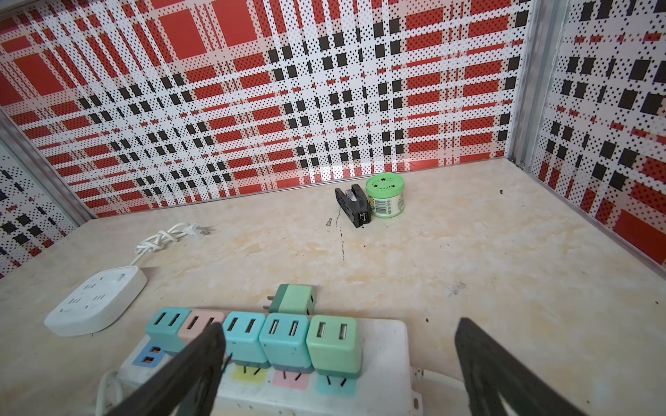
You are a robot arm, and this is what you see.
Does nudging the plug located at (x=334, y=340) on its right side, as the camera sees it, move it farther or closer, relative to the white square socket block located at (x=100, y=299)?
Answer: closer
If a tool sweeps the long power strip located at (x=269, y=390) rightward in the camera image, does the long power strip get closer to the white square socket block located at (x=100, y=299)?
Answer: no
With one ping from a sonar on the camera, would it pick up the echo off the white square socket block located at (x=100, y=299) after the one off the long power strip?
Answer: yes
